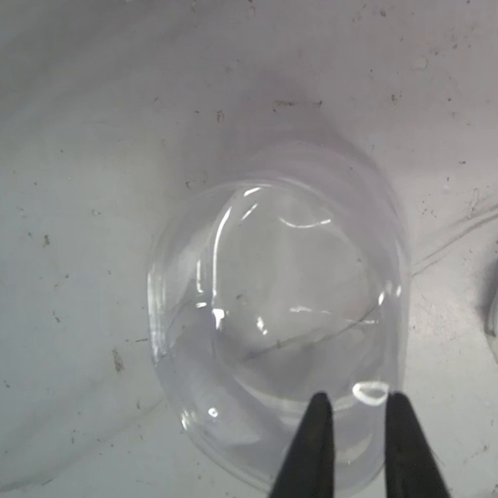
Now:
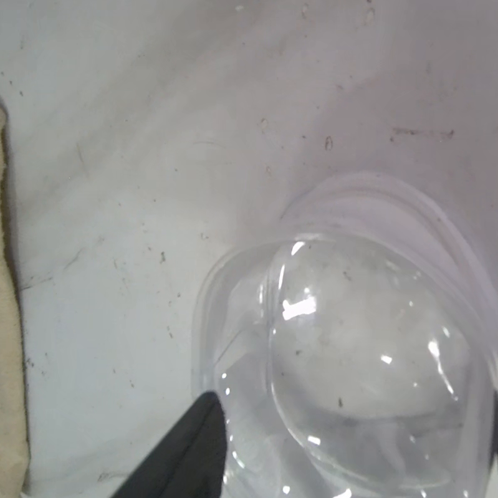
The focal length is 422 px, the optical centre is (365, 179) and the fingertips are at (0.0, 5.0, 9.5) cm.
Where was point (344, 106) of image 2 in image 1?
[233, 85]
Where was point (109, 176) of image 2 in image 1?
out of view
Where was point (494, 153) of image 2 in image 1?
[352, 116]
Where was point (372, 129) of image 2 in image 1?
[258, 102]
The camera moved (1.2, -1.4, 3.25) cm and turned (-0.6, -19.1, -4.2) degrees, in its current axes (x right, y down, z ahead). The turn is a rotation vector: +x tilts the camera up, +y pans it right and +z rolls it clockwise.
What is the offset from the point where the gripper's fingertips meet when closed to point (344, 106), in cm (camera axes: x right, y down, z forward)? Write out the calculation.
Same point in image 1: (233, 85)
Lens distortion: small
Corrected for the turn = (233, 85) rotated by (0.6, 19.1, 4.2) degrees = (385, 80)
Disparity in x = 385 - 344 = 41 px
Pixels from centre = 385 - 365 = 20 px
Depth = (focal length × move right - pixels from centre × move ahead) / disparity = (422 × 1.2 - 20 × 3.25) / 41 = (506.4 - 65) / 41 = 441.4 / 41 = 10.8 cm
Right of the camera ≈ -0.6 cm
Down from the camera ≈ -1.7 cm
From the fingertips = (right, down, depth) - fingertips = (-0.6, -1.7, 10.8) - (0.0, 5.0, 9.5) = (-0.6, -6.7, 1.3) cm
Between the fingers? no
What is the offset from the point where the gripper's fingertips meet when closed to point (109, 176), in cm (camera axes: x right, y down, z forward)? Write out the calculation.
Same point in image 1: out of view, so can't triangulate
Depth ≈ 15.3 cm
Right of the camera = (x - centre x) × depth / focal length = (109 - 365) × 15.3 / 422 = -9.3 cm
Down from the camera = (y - centre y) × depth / focal length = (176 - 179) × 15.3 / 422 = -0.1 cm
From the fingertips = (right, down, depth) - fingertips = (-9.3, -0.1, 15.3) - (0.0, 5.0, 9.5) = (-9.3, -5.1, 5.8) cm
Between the fingers? no
